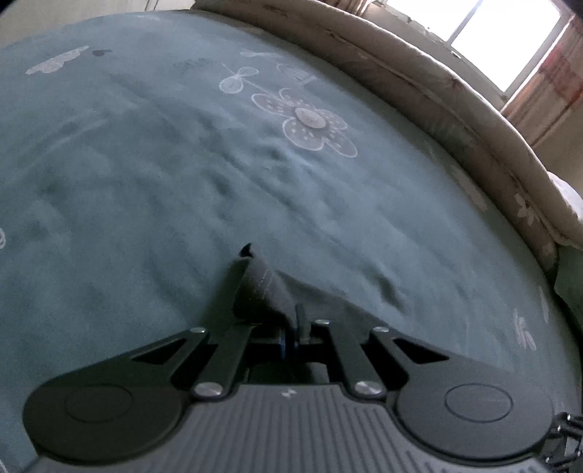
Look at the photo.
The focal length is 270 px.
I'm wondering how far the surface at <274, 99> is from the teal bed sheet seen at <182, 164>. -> 22.4 centimetres
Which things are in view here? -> A black gripper, a bunched dark cloth, a blue-green floral bed covering, a long rolled or padded edge in a paler fabric, and part of a bright window with curtains.
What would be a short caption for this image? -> Gripper reaching for dark cloth on a bed
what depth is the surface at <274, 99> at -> 37.7 centimetres
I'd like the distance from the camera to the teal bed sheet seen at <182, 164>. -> 23.1 centimetres
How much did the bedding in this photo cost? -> Can't tell from the photo
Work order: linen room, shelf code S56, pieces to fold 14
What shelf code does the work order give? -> S56
